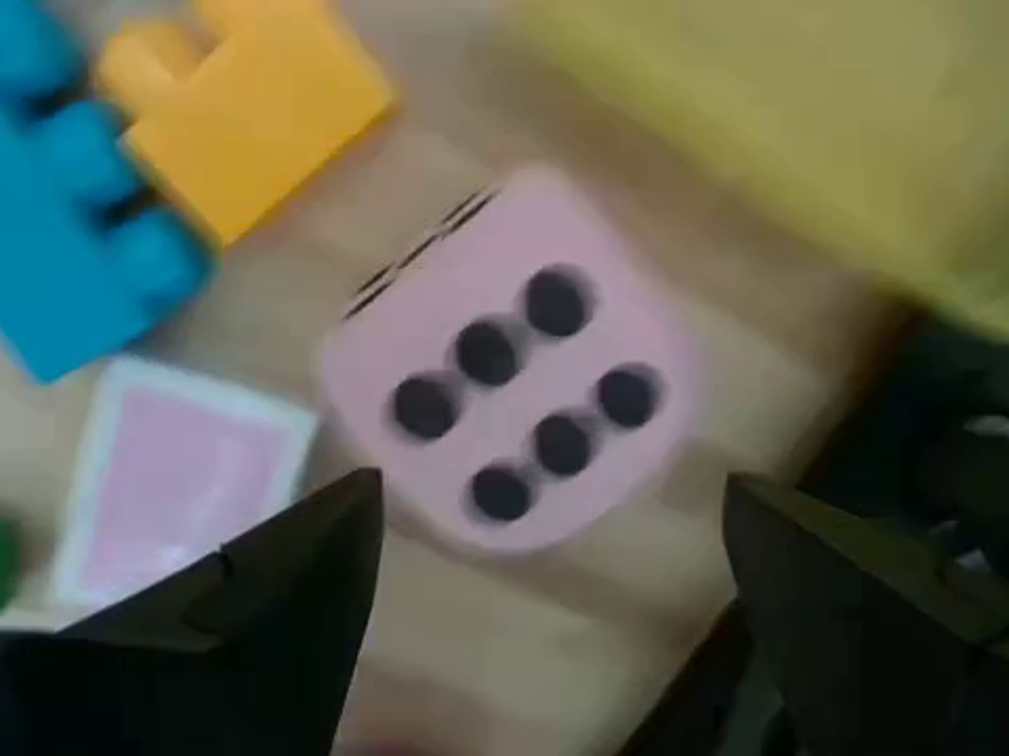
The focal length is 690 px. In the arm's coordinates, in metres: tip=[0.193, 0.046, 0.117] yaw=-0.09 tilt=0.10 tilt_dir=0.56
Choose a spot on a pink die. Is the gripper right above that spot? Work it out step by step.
Pink die: pixel (503, 389)
Where the gripper would land: (518, 394)
Error right in the picture: about -0.003 m
Error up in the picture: about 0.002 m
Picture right, in the arm's axes = (cos(yaw), sin(yaw)) = (cos(-0.09), sin(-0.09)) = (0.996, -0.090)
Picture up, in the arm's axes = (-sin(yaw), cos(yaw)) = (0.090, 0.996)
Move = error right * picture right + error up * picture up = -0.003 * (0.996, -0.090) + 0.002 * (0.090, 0.996) = (-0.003, 0.002) m
Target = tip + move = (0.193, 0.046) + (-0.003, 0.002) = (0.190, 0.048) m
Distance to move = sqrt((-0.003)^2 + 0.002^2) = 0.004 m
Lined up (within 0.02 m)? 0.004 < 0.02, so yes
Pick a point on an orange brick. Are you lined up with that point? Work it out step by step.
Orange brick: pixel (251, 95)
Where the gripper would land: (518, 394)
Error right in the picture: about -0.066 m
Error up in the picture: about 0.069 m
Picture right, in the arm's axes = (cos(yaw), sin(yaw)) = (cos(-0.09), sin(-0.09)) = (0.996, -0.090)
Picture up, in the arm's axes = (-sin(yaw), cos(yaw)) = (0.090, 0.996)
Move = error right * picture right + error up * picture up = -0.066 * (0.996, -0.090) + 0.069 * (0.090, 0.996) = (-0.060, 0.075) m
Target = tip + move = (0.193, 0.046) + (-0.060, 0.075) = (0.133, 0.121) m
Distance to move = sqrt((-0.060)^2 + 0.075^2) = 0.096 m
Lined up (within 0.02 m)? 0.096 >= 0.02, so no
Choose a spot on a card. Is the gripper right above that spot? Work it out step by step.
Card: pixel (179, 494)
Where the gripper would land: (518, 394)
Error right in the picture: about -0.103 m
Error up in the picture: about -0.050 m
Picture right, in the arm's axes = (cos(yaw), sin(yaw)) = (cos(-0.09), sin(-0.09)) = (0.996, -0.090)
Picture up, in the arm's axes = (-sin(yaw), cos(yaw)) = (0.090, 0.996)
Move = error right * picture right + error up * picture up = -0.103 * (0.996, -0.090) + (-0.050) * (0.090, 0.996) = (-0.107, -0.041) m
Target = tip + move = (0.193, 0.046) + (-0.107, -0.041) = (0.086, 0.005) m
Distance to move = sqrt((-0.107)^2 + (-0.041)^2) = 0.115 m
Lined up (within 0.02 m)? 0.115 >= 0.02, so no
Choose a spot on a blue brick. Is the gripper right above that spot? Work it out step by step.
Blue brick: pixel (1, 190)
Where the gripper would land: (518, 394)
Error right in the picture: about -0.132 m
Error up in the picture: about 0.045 m
Picture right, in the arm's axes = (cos(yaw), sin(yaw)) = (cos(-0.09), sin(-0.09)) = (0.996, -0.090)
Picture up, in the arm's axes = (-sin(yaw), cos(yaw)) = (0.090, 0.996)
Move = error right * picture right + error up * picture up = -0.132 * (0.996, -0.090) + 0.045 * (0.090, 0.996) = (-0.127, 0.057) m
Target = tip + move = (0.193, 0.046) + (-0.127, 0.057) = (0.066, 0.103) m
Distance to move = sqrt((-0.127)^2 + 0.057^2) = 0.139 m
Lined up (within 0.02 m)? 0.139 >= 0.02, so no
